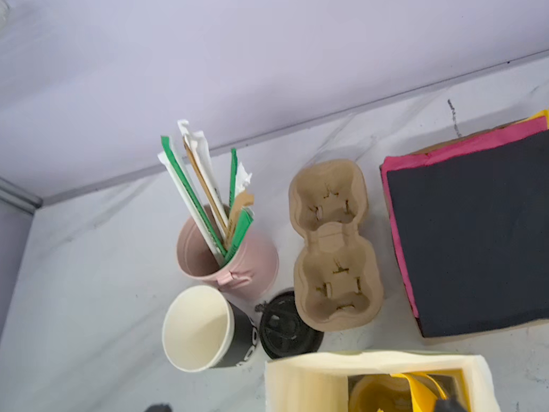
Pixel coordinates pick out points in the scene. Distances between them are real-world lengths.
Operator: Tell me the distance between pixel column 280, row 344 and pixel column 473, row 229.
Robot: Approximately 26.7 cm
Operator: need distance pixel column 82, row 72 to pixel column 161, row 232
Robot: Approximately 25.6 cm
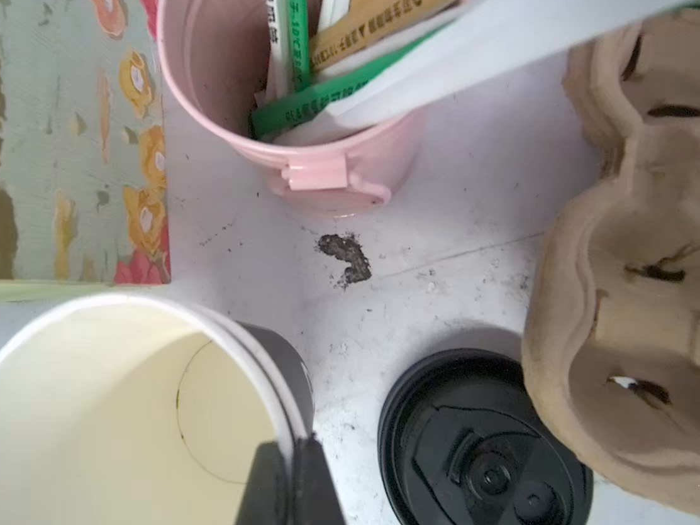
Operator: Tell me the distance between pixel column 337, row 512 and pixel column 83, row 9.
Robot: Approximately 19.9 cm
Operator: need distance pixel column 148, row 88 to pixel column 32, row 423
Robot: Approximately 17.4 cm
